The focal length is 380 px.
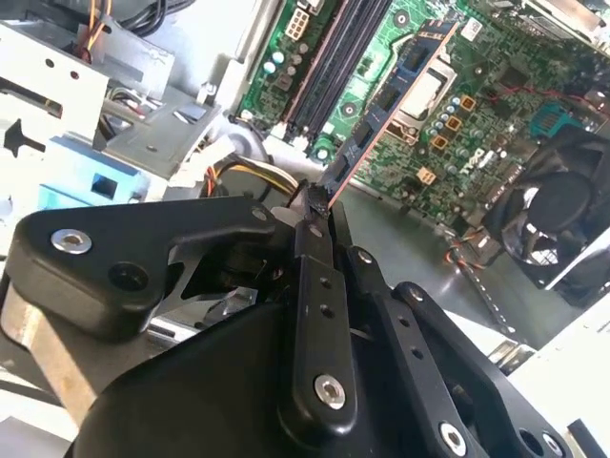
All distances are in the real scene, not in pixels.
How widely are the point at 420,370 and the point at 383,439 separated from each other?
0.052ft

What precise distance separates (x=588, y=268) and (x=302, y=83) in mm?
229

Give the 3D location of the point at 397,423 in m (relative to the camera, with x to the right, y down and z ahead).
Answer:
(0.017, 0.036, 0.069)

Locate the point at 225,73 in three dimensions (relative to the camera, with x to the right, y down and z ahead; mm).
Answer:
(-64, -125, 304)

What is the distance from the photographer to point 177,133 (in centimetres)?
23.8

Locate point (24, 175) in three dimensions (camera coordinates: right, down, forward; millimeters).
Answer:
(-138, -26, 184)

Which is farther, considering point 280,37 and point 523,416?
point 280,37

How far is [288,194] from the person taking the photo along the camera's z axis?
1.129ft

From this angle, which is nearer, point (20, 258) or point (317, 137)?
point (20, 258)

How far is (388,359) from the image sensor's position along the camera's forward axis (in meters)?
0.080

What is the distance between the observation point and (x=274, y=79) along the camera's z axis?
11.86 inches

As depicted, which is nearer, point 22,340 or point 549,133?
point 22,340

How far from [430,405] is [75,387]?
0.199ft

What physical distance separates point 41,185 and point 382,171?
25.8cm

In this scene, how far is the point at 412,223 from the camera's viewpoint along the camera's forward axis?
1.164 feet

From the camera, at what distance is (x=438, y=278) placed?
0.275m

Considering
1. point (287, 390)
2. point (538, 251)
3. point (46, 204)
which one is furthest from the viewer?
point (538, 251)

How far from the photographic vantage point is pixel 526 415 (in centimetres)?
8.2

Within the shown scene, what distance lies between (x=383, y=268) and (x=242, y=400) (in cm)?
19.2

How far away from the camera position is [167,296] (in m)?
0.090

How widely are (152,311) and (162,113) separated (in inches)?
8.62

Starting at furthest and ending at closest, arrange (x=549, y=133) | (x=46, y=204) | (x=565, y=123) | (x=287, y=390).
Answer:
(x=549, y=133), (x=565, y=123), (x=46, y=204), (x=287, y=390)

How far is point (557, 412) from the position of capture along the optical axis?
54.1 cm
